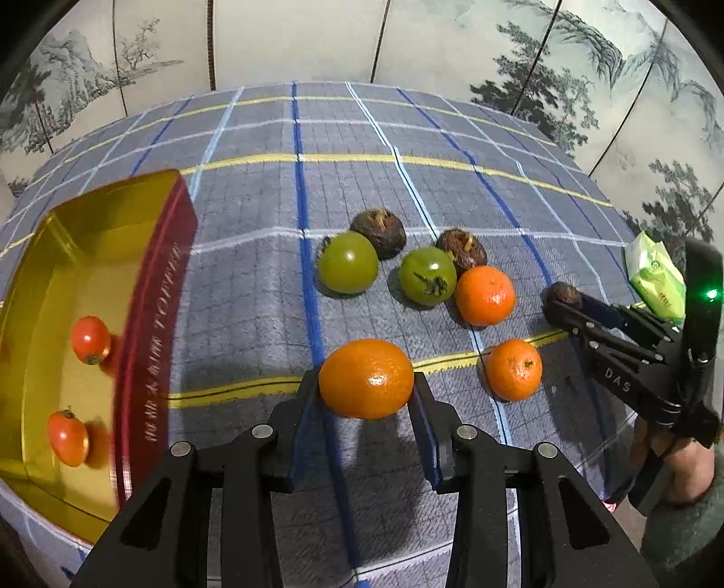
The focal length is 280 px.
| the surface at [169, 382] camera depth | 0.128m |
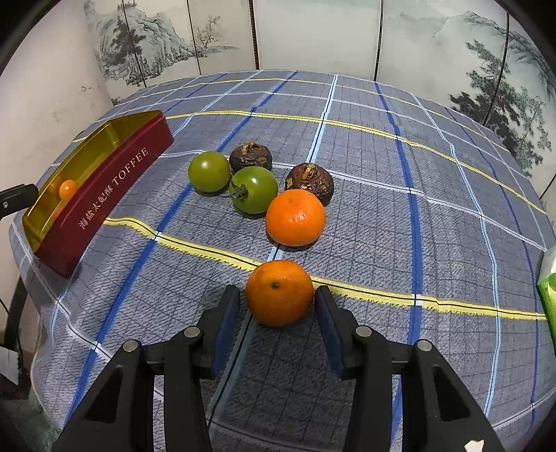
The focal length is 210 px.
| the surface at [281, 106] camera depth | 0.290m |
